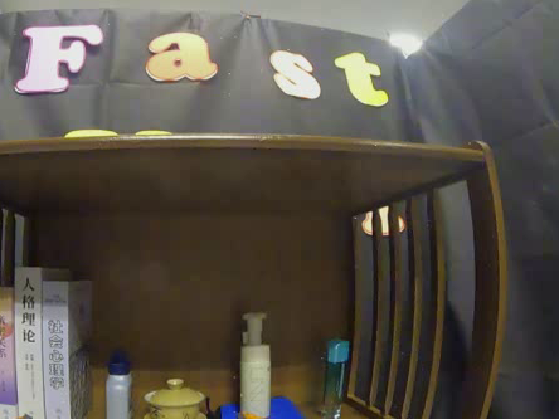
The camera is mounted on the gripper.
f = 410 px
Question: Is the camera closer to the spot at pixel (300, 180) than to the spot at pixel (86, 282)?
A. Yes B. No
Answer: A. Yes

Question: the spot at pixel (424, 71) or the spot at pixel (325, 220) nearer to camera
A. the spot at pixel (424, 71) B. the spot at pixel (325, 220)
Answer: B. the spot at pixel (325, 220)

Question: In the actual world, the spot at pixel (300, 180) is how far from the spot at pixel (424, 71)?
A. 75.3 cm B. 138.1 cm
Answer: B. 138.1 cm

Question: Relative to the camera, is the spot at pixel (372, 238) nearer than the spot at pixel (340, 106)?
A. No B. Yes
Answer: B. Yes

